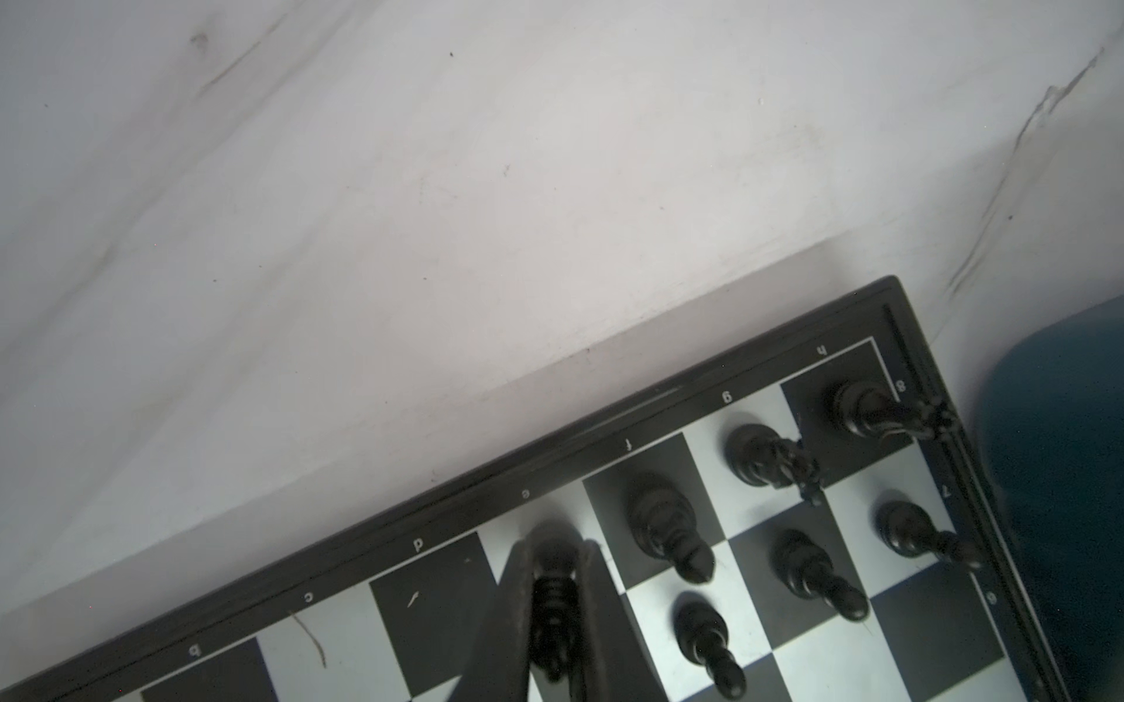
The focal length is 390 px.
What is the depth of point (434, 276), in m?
0.15
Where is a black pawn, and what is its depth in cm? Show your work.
Pixel: (805, 568)
Edge pixels: (801, 597), (833, 568)
Apparent size = √((833 − 801)² + (597 − 568)²) = 43 px
Physical size ≈ 1.3 cm
Depth = focal length × physical size ÷ apparent size = 390 × 1.3 ÷ 43 = 11.8 cm
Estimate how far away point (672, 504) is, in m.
0.12
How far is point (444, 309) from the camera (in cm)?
14.6
